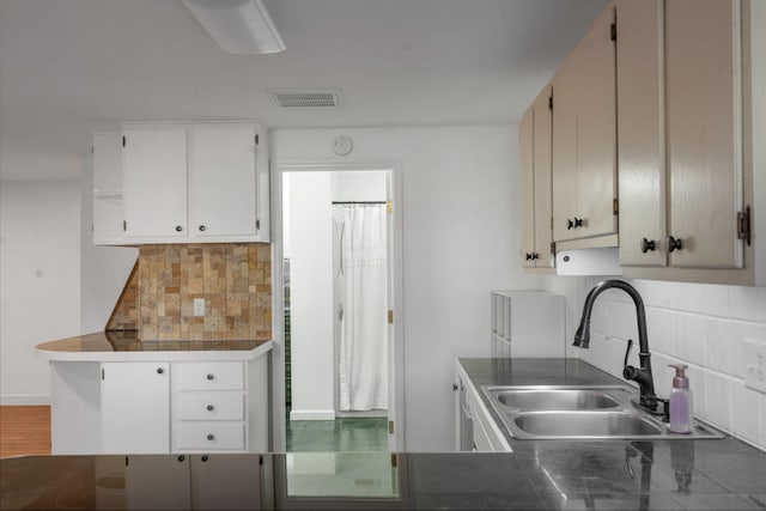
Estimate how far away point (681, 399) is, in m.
1.589
